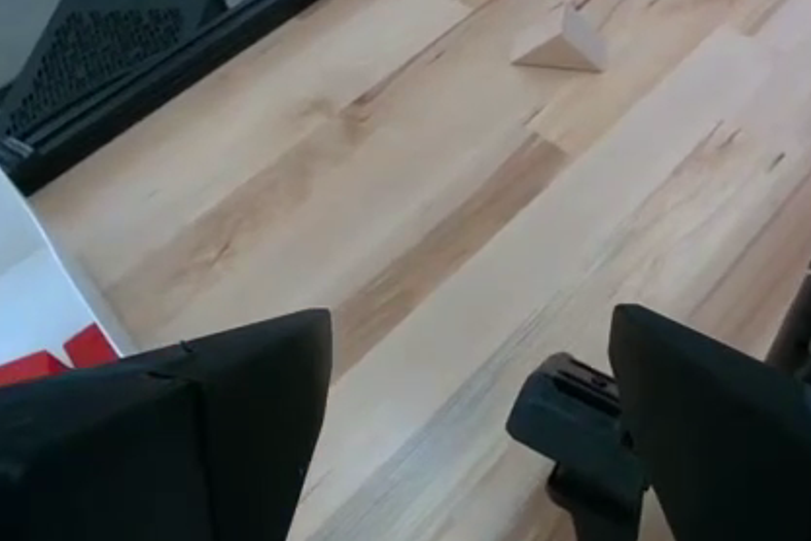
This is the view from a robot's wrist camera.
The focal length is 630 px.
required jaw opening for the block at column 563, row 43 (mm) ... 34
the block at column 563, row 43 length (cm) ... 5
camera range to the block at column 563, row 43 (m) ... 0.38
